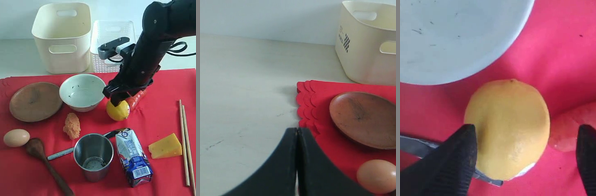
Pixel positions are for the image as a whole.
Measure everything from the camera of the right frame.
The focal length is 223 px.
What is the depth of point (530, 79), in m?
0.174
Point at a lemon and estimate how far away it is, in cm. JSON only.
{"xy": [506, 128], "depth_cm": 12.4}
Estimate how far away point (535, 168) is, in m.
0.180
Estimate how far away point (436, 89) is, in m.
0.182
